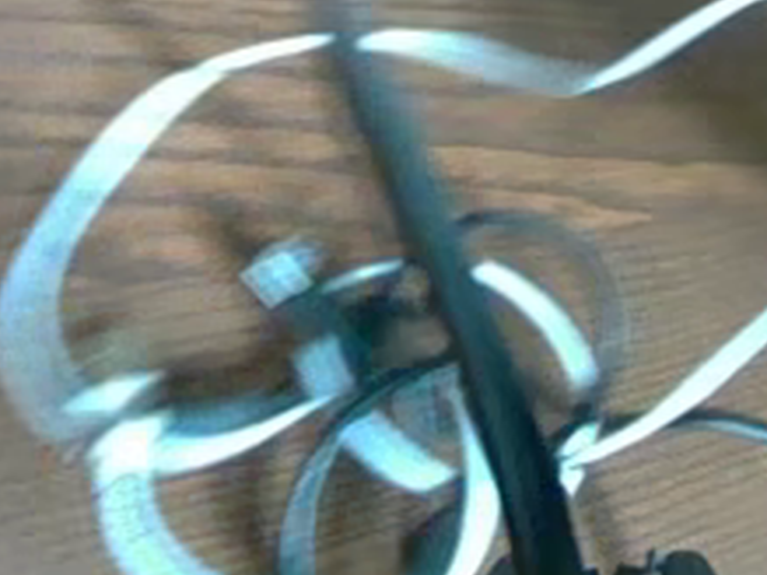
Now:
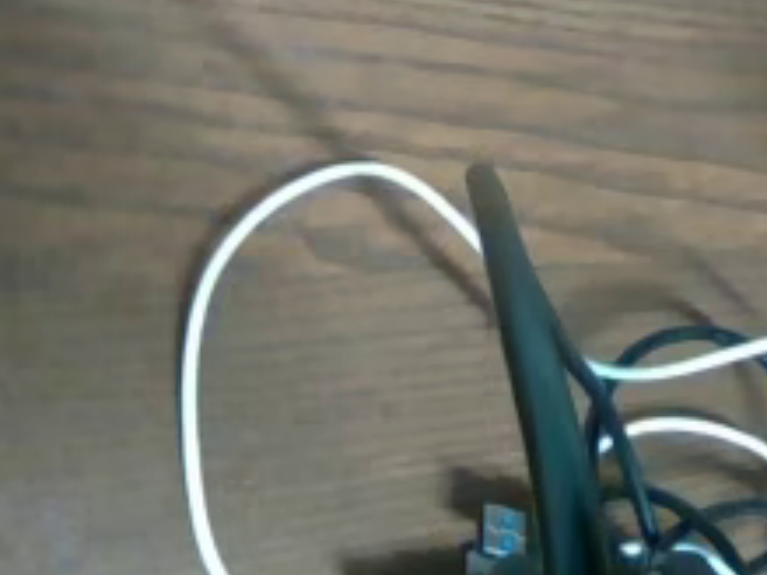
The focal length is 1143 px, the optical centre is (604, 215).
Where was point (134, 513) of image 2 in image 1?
out of view
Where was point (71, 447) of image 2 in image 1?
out of view
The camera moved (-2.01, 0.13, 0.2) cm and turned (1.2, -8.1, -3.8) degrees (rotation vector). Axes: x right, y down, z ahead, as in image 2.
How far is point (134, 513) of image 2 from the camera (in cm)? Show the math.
Same point in image 1: out of view, so can't triangulate
Depth ≈ 24.9 cm
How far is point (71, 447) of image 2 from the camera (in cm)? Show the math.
Same point in image 1: out of view, so can't triangulate
Depth ≈ 24.7 cm
